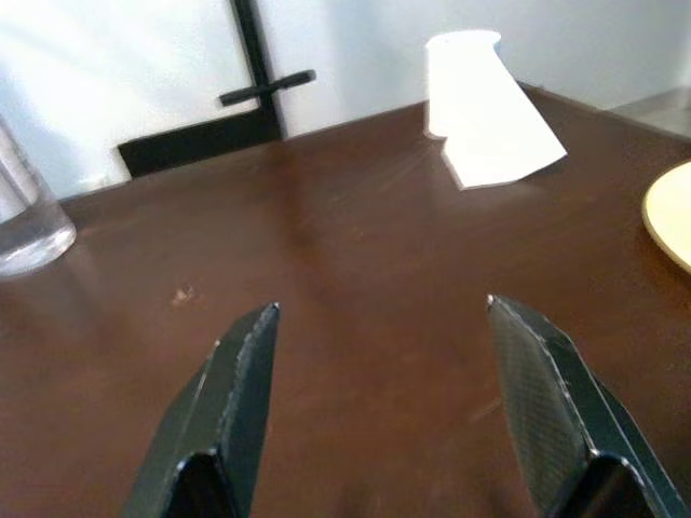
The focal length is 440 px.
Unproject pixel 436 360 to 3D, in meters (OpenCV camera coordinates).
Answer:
(0.046, 0.054, 0.229)

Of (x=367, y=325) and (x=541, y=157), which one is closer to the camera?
(x=367, y=325)

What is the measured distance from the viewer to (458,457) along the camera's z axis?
184 mm

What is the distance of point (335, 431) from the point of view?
0.665ft

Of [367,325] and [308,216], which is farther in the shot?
[308,216]

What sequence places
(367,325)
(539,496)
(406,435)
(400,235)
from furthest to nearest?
(400,235) > (367,325) > (406,435) > (539,496)

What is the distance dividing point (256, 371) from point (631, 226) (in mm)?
296

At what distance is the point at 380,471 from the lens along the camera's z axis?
18.5 cm

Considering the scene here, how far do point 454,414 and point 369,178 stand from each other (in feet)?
0.89

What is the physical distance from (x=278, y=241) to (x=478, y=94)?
0.779ft

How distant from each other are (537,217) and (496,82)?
15.3 cm

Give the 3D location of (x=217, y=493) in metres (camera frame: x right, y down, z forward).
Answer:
(-0.020, 0.036, 0.067)

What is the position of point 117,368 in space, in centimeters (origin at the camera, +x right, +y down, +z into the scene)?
(-13.8, 6.6, 26.1)

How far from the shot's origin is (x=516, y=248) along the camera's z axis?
29.6cm

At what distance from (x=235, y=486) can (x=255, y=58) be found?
1195 mm

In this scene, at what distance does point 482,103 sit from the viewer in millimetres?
415

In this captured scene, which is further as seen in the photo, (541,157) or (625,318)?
(541,157)

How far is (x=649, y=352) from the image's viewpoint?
0.693 ft

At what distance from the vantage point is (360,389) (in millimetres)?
221

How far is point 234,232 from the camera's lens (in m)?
0.38

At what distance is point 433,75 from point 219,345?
42.7 centimetres

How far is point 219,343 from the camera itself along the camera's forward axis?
0.09m

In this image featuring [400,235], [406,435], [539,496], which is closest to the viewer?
[539,496]
